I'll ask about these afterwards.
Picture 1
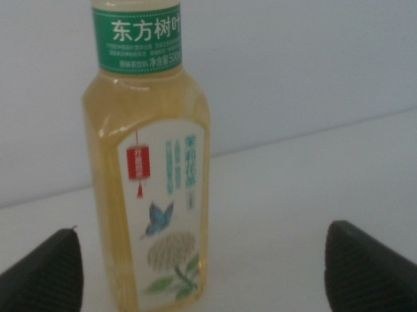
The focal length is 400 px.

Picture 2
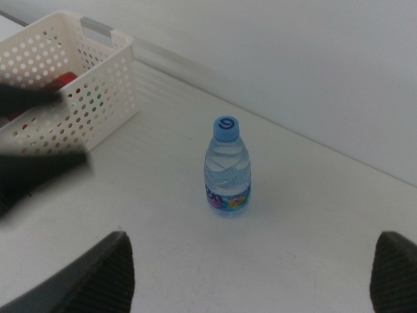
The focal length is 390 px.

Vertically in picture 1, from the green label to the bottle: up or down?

down

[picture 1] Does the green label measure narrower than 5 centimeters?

yep

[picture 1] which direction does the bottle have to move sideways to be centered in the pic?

right

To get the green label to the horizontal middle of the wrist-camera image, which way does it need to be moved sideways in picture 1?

right

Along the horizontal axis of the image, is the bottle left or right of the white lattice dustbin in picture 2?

right

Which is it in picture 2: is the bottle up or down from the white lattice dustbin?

down

